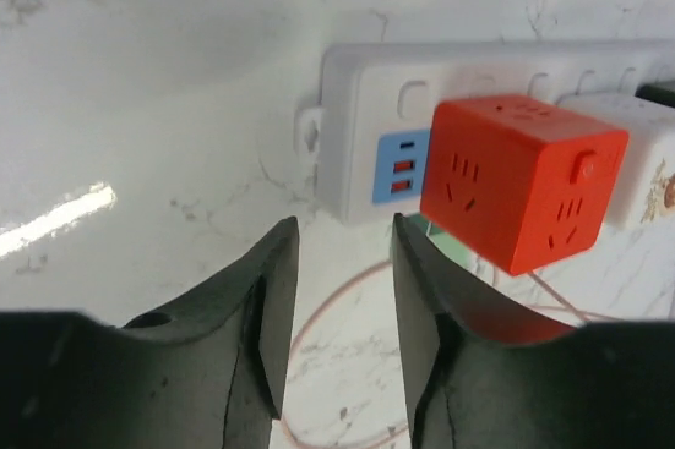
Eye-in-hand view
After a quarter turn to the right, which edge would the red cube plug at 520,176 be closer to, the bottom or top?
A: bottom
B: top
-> A
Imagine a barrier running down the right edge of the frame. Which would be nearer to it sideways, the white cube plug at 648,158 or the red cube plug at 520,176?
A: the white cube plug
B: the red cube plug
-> A
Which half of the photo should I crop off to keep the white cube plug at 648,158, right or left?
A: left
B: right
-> A
